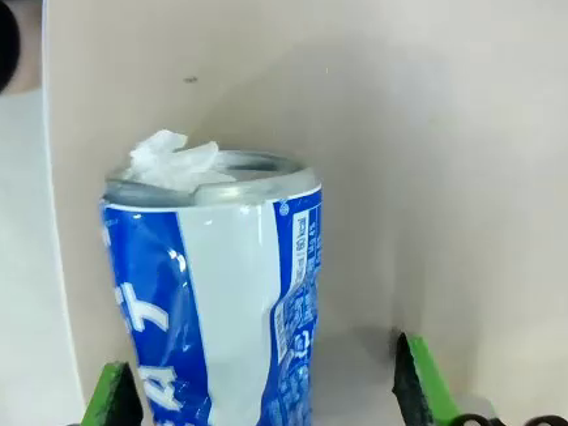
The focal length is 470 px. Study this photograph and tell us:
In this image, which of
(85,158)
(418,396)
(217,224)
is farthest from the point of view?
(85,158)

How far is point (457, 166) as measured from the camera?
0.431ft

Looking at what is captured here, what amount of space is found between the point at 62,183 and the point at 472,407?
0.135 metres

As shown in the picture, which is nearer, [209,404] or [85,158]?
[209,404]

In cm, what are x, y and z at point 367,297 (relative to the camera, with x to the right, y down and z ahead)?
(2.6, 2.6, 14.3)

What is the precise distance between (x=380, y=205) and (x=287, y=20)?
5.8 centimetres

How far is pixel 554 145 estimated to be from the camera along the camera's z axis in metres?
0.128

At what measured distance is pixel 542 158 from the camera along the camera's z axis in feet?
0.424

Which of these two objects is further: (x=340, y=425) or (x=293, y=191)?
(x=340, y=425)

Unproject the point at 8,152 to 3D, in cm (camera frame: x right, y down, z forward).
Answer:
(-68.6, -16.1, 104.2)

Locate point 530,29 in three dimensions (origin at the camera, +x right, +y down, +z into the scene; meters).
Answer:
(0.073, -0.054, 0.119)

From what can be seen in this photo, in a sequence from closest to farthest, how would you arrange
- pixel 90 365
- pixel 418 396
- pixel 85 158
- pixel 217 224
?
pixel 217 224, pixel 418 396, pixel 85 158, pixel 90 365

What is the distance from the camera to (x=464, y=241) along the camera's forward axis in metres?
0.137

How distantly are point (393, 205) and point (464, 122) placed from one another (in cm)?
3.2

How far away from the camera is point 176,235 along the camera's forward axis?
0.285ft

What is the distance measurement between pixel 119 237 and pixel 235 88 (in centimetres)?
5.9

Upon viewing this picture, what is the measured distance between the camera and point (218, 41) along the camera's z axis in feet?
0.410

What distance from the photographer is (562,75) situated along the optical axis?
0.122m

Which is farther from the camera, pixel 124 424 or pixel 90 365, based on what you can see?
pixel 90 365

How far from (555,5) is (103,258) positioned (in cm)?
16.2

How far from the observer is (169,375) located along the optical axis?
9.7 centimetres

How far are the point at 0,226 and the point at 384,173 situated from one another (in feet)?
4.066

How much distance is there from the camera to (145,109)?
0.428 ft
